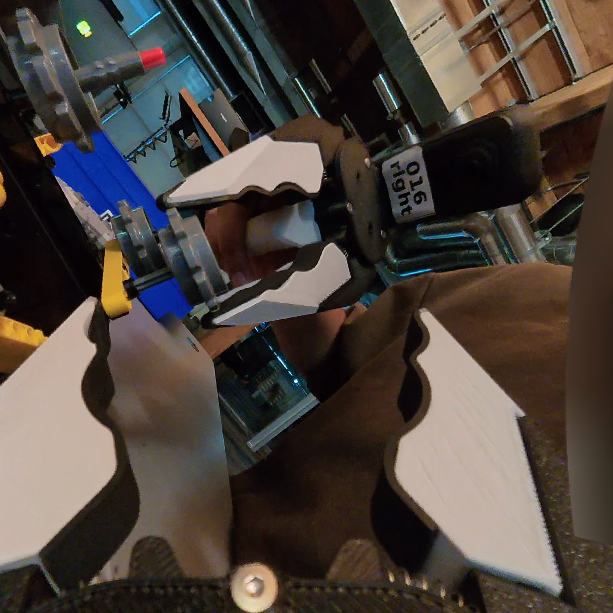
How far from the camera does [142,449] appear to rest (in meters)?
0.237

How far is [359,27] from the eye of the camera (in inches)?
145.87

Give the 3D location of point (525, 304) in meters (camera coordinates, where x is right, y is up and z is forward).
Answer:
(0.170, -0.001, 0.336)

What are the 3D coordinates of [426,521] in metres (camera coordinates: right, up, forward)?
(0.019, -0.035, 0.064)

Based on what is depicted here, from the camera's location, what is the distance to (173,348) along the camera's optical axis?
1.699 feet

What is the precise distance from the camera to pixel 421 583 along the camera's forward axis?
0.068 m

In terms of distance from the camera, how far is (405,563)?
0.071 metres

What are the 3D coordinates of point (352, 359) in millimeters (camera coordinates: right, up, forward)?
(45, -59, 424)

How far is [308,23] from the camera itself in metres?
4.269

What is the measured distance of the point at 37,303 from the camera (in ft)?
0.452

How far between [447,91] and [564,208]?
1095 mm

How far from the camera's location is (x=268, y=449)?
4.235 m

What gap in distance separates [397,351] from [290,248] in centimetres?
16.0

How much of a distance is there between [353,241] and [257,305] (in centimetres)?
9.3

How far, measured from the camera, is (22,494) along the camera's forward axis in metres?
0.060
